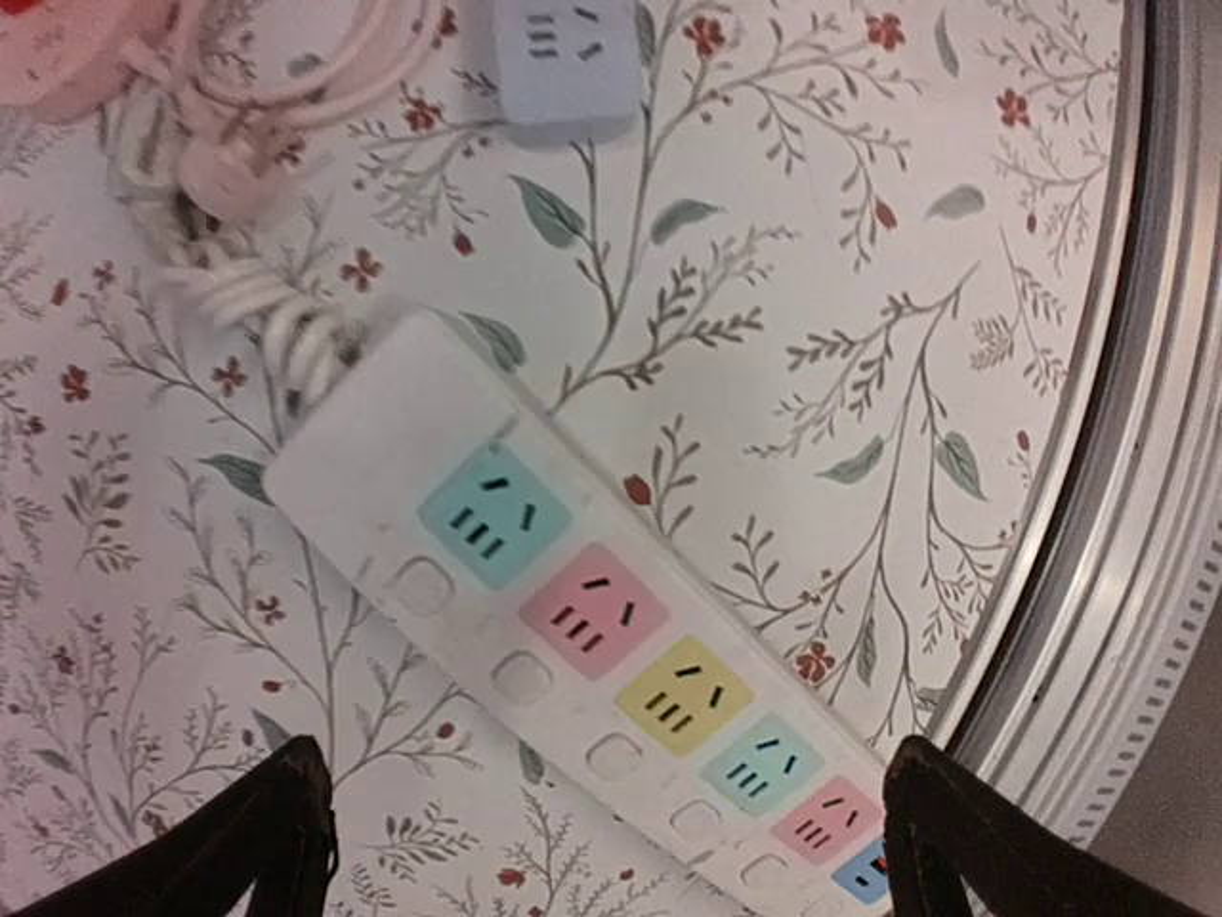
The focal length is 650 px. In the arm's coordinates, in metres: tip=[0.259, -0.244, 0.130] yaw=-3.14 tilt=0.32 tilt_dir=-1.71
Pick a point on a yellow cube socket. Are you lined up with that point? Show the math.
Yellow cube socket: pixel (690, 692)
Where the gripper would land: (591, 588)
Gap right in the picture ~ 0.031 m
Gap up in the picture ~ -0.036 m
Picture right, in the arm's axes = (cos(yaw), sin(yaw)) = (cos(-3.14), sin(-3.14)) = (-1.000, -0.002)
Picture up, in the arm's axes = (-sin(yaw), cos(yaw)) = (0.002, -1.000)
Move = gap right * picture right + gap up * picture up = 0.031 * (-1.000, -0.002) + (-0.036) * (0.002, -1.000) = (-0.031, 0.036) m
Target = tip + move = (0.259, -0.244) + (-0.031, 0.036) = (0.228, -0.208) m
Length of the move = sqrt((-0.031)**2 + 0.036**2) = 0.048 m
Lined up (within 0.02 m)? 0.048 >= 0.02, so no
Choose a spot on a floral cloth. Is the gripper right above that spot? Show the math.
Floral cloth: pixel (791, 297)
Where the gripper would land: (591, 588)
Gap right in the picture ~ 0.068 m
Gap up in the picture ~ 0.090 m
Picture right, in the arm's axes = (cos(yaw), sin(yaw)) = (cos(-3.14), sin(-3.14)) = (-1.000, -0.002)
Picture up, in the arm's axes = (-sin(yaw), cos(yaw)) = (0.002, -1.000)
Move = gap right * picture right + gap up * picture up = 0.068 * (-1.000, -0.002) + 0.090 * (0.002, -1.000) = (-0.068, -0.090) m
Target = tip + move = (0.259, -0.244) + (-0.068, -0.090) = (0.191, -0.334) m
Length of the move = sqrt((-0.068)**2 + (-0.090)**2) = 0.113 m
Lined up (within 0.02 m)? 0.113 >= 0.02, so no
